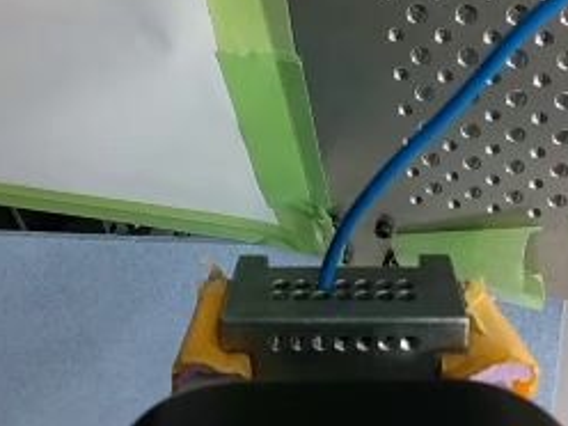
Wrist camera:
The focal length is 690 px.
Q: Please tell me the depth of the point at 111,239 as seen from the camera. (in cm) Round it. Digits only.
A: 49
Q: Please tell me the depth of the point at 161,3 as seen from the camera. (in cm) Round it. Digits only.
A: 33
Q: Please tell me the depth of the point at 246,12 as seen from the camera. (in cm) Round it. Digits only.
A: 31
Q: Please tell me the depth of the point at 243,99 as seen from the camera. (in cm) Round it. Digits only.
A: 36
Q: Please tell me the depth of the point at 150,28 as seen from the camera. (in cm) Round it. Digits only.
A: 35
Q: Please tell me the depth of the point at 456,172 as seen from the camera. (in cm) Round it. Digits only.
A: 34
